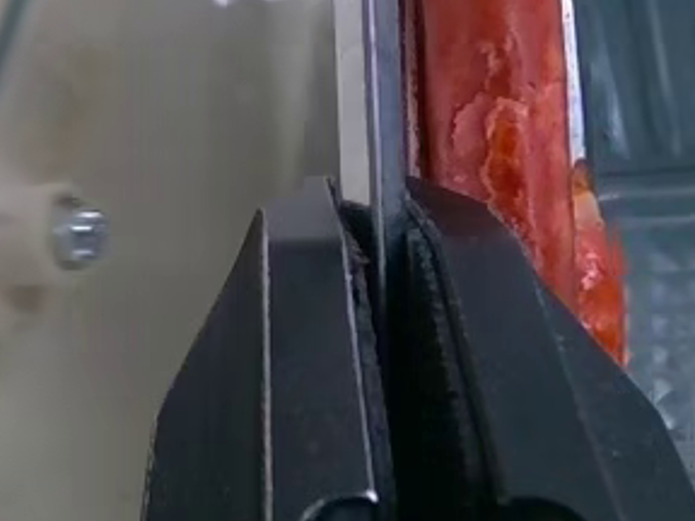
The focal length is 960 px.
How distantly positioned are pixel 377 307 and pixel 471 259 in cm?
1.0

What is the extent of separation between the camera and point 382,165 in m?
0.087

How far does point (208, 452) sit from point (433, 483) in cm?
1.6

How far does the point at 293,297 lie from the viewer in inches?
2.82

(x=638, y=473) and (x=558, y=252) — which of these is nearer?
(x=638, y=473)

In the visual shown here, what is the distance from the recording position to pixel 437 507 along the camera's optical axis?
68 mm

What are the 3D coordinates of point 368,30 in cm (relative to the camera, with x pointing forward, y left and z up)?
(9.0, -0.2, 2.2)

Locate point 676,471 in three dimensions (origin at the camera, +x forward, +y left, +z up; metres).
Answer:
(0.066, -0.021, -0.013)

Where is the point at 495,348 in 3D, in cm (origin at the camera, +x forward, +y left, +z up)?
(6.8, -1.0, -0.6)

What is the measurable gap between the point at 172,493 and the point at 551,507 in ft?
0.076

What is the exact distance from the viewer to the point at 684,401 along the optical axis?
358 mm

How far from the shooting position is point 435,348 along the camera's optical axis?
0.070 metres

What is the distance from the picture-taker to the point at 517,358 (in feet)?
0.223

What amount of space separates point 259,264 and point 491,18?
3.9cm

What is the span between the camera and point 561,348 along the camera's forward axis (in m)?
0.070

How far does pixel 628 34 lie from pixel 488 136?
0.834 feet

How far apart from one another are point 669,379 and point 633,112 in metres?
0.097

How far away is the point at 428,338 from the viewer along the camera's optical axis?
72 mm

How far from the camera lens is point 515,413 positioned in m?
0.064
